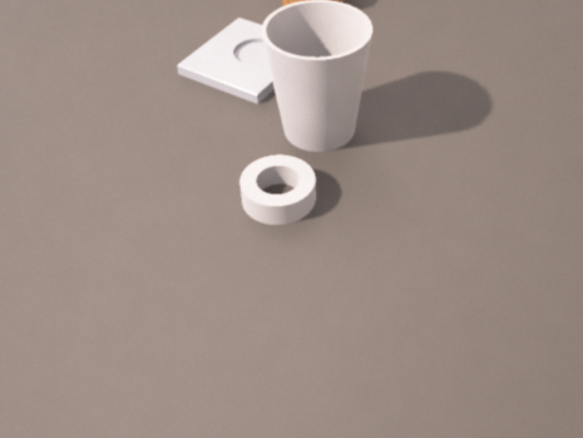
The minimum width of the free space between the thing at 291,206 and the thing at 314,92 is 2.8 cm.
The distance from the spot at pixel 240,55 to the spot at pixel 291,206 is 21.5 cm.
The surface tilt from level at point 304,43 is 82°.
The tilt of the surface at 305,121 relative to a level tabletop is 83°.
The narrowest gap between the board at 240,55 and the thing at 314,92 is 3.3 cm.
